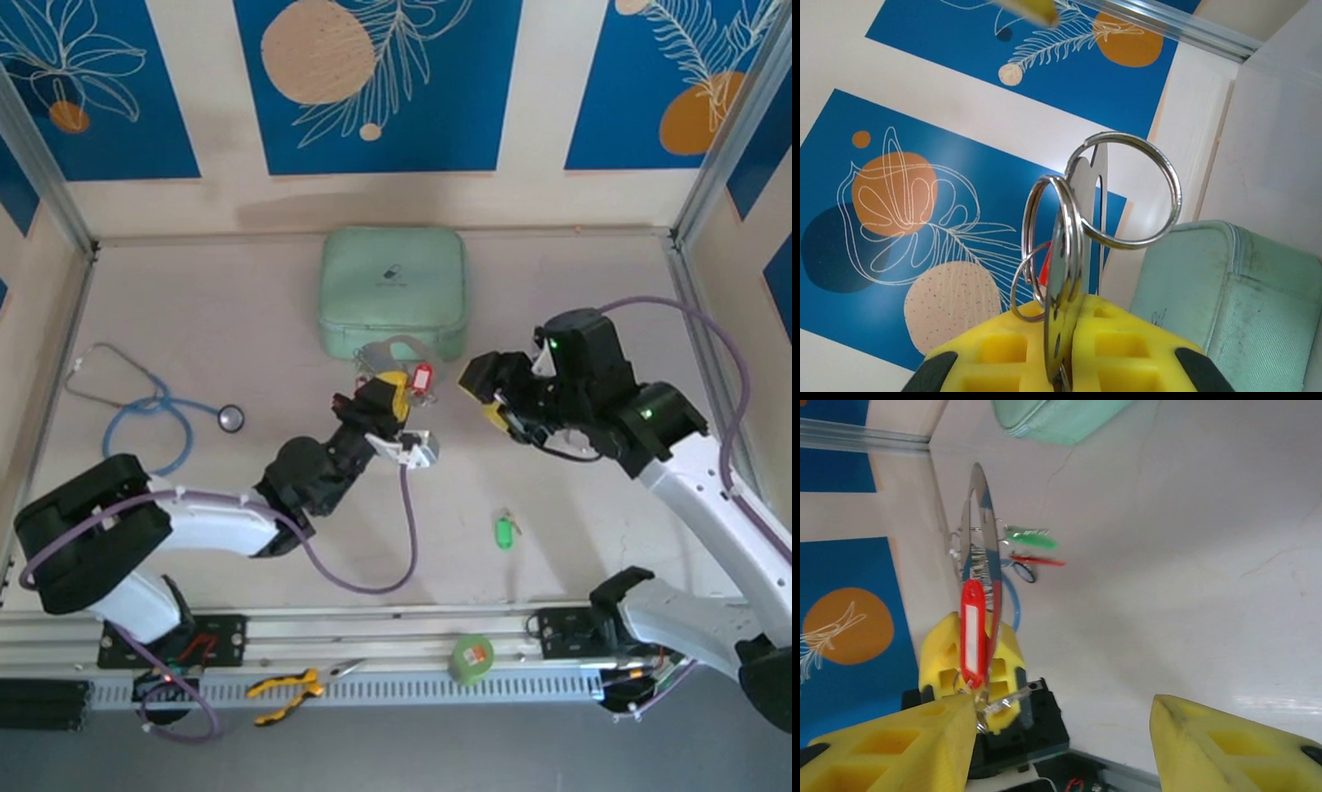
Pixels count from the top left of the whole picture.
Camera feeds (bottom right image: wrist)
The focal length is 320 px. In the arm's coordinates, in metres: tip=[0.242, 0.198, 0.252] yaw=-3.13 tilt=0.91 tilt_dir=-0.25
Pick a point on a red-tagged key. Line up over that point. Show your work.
Red-tagged key: pixel (972, 628)
Going straight down, the gripper lands at: (1311, 590)
Error right in the picture ~ -0.065 m
Error up in the picture ~ 0.006 m (measured parallel to the ground, though from here the point appears below the landing spot)
Picture right, in the arm's axes = (cos(yaw), sin(yaw)) = (cos(-3.13), sin(-3.13)) = (-1.000, -0.012)
Picture up, in the arm's axes = (-sin(yaw), cos(yaw)) = (0.012, -1.000)
Move = error right * picture right + error up * picture up = -0.065 * (-1.000, -0.012) + 0.006 * (0.012, -1.000) = (0.065, -0.005) m
Goal = tip + move = (0.242, 0.198) + (0.065, -0.005) = (0.307, 0.193) m
Length of the move = sqrt(0.065**2 + (-0.005)**2) = 0.065 m
Lined up already (within 0.02 m)? 0.065 >= 0.02, so no
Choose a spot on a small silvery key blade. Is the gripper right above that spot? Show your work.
Small silvery key blade: pixel (1000, 702)
Going straight down, the gripper lands at: (1311, 590)
Error right in the picture ~ -0.067 m
Error up in the picture ~ -0.038 m
Picture right, in the arm's axes = (cos(yaw), sin(yaw)) = (cos(-3.13), sin(-3.13)) = (-1.000, -0.012)
Picture up, in the arm's axes = (-sin(yaw), cos(yaw)) = (0.012, -1.000)
Move = error right * picture right + error up * picture up = -0.067 * (-1.000, -0.012) + (-0.038) * (0.012, -1.000) = (0.067, 0.039) m
Goal = tip + move = (0.242, 0.198) + (0.067, 0.039) = (0.309, 0.237) m
Length of the move = sqrt(0.067**2 + 0.039**2) = 0.078 m
Lined up (within 0.02 m)? 0.078 >= 0.02, so no
